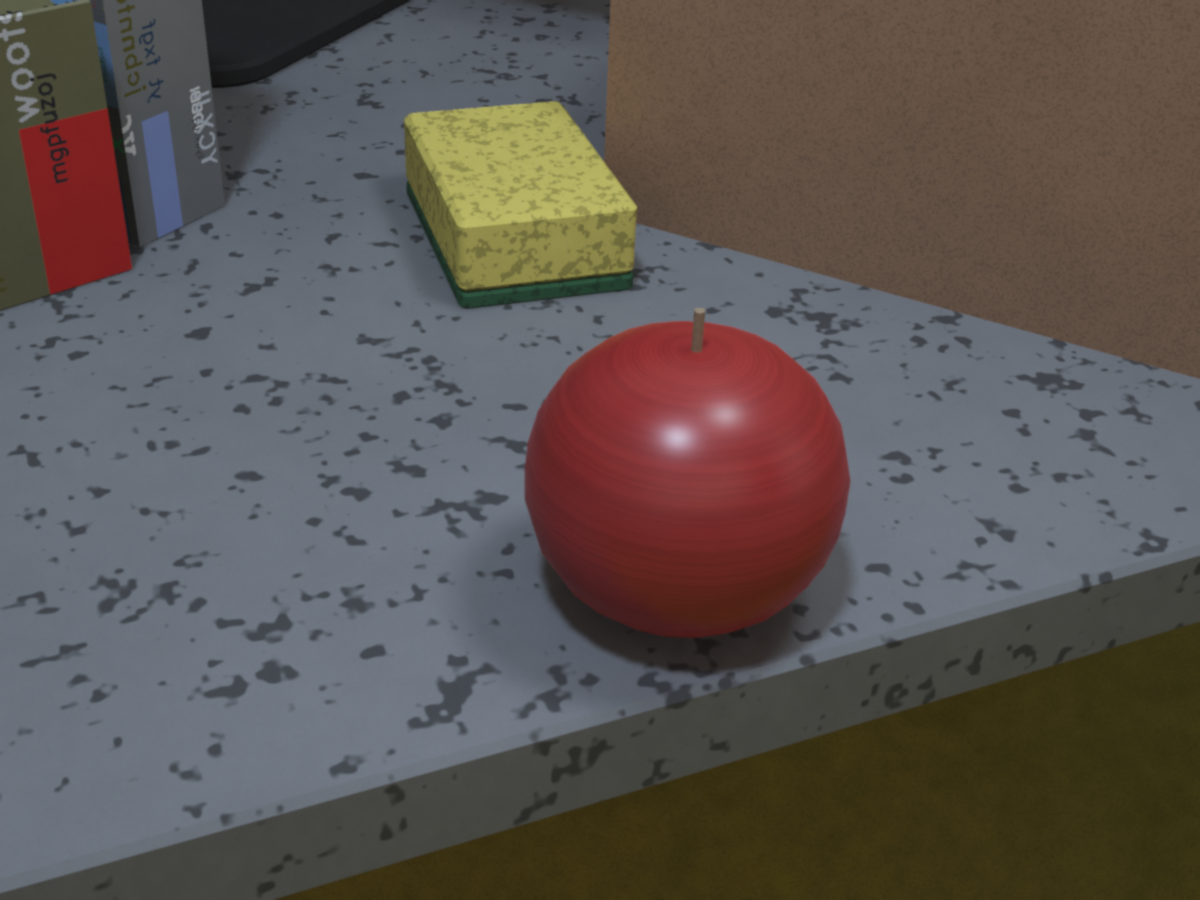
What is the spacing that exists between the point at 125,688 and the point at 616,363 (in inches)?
5.35

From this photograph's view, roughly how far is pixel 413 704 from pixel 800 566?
0.094 m

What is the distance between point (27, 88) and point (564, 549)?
9.53 inches

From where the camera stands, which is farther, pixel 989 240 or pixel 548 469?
pixel 989 240

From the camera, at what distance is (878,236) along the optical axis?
51.6 cm

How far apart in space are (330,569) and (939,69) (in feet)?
0.804

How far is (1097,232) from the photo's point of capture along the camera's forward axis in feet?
1.569

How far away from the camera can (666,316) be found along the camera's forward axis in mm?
506

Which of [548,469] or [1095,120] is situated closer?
[548,469]

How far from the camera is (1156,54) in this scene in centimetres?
44.4

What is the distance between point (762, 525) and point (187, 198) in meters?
0.296

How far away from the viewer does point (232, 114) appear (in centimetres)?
63.2

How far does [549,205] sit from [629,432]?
18.1 cm

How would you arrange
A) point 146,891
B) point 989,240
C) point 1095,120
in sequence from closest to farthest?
point 146,891
point 1095,120
point 989,240

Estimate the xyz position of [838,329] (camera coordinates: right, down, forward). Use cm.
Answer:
(7.8, -4.0, 50.3)

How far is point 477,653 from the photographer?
368mm

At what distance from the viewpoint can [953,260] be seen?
1.664ft

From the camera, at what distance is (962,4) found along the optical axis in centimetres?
46.4

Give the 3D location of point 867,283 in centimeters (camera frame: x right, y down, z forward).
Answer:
(9.2, -5.7, 52.7)

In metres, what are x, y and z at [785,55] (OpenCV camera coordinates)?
(0.061, -0.129, 0.501)

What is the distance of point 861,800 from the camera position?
1294 mm

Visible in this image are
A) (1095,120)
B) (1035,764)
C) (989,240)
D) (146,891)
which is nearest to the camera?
(146,891)

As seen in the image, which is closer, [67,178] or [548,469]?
[548,469]
